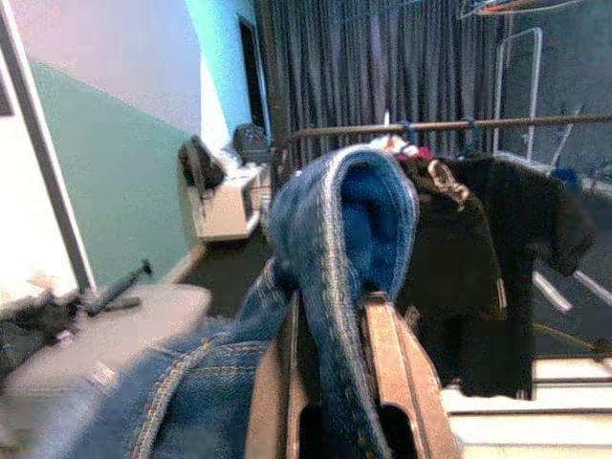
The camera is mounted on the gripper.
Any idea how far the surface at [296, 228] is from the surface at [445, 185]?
74.8 cm

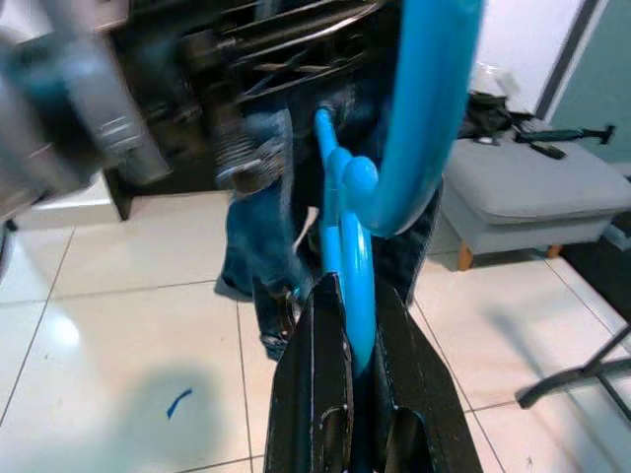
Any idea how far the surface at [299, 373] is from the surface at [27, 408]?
115.9 cm

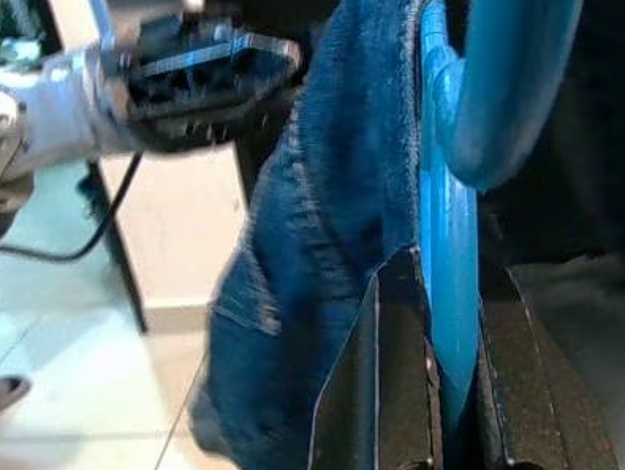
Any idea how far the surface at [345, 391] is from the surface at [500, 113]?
3.6 cm

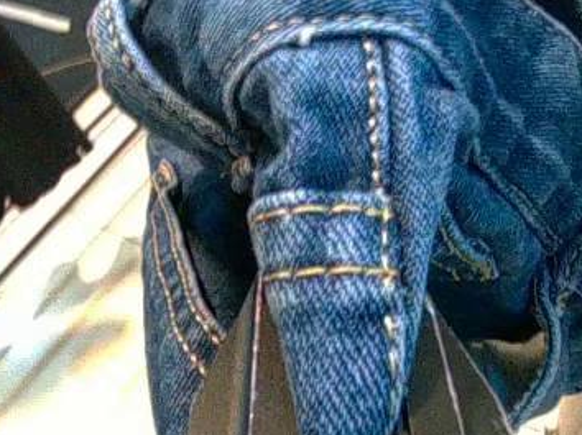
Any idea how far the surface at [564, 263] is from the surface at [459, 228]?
2.6 cm

